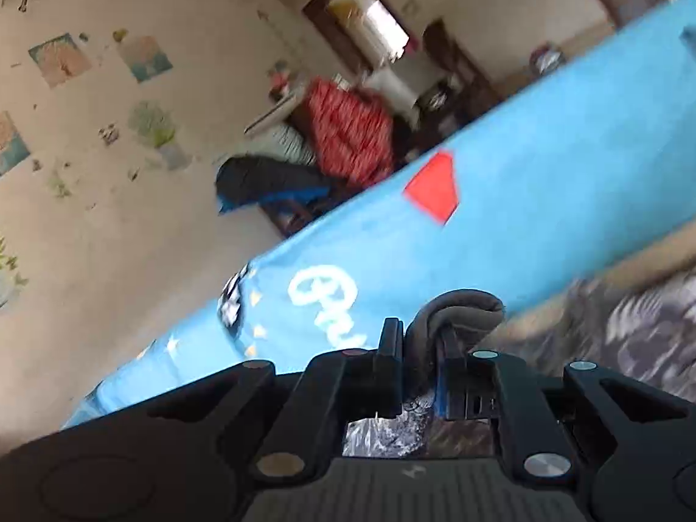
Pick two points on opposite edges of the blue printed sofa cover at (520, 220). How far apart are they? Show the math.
Actual span ≈ 17.2 cm
Edges: (463, 129), (563, 289)
Apparent span = √((563 - 463)² + (289 - 129)²) = 189 px
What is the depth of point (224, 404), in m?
0.07
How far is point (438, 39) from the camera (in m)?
2.39
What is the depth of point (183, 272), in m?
2.02
